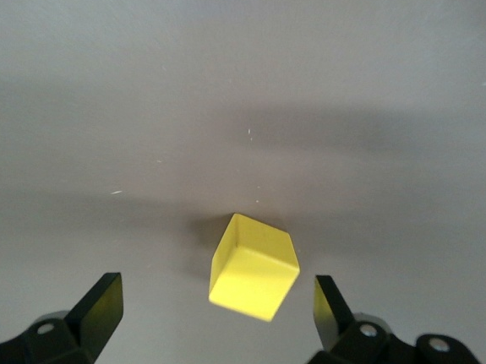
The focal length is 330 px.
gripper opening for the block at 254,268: 7 centimeters
